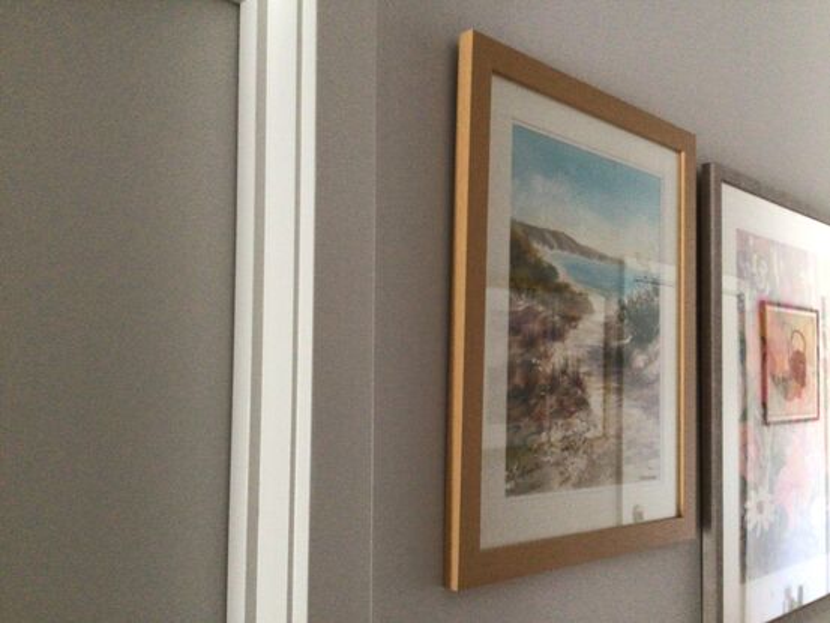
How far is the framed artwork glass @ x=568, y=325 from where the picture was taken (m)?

1.942 m

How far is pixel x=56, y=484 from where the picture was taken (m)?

1.534 m

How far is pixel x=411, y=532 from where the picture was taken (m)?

1.740 m

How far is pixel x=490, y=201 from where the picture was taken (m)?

1.826 m

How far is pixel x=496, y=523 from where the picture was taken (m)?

1.815 m

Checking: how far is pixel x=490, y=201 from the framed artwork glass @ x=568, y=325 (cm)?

23.3 cm

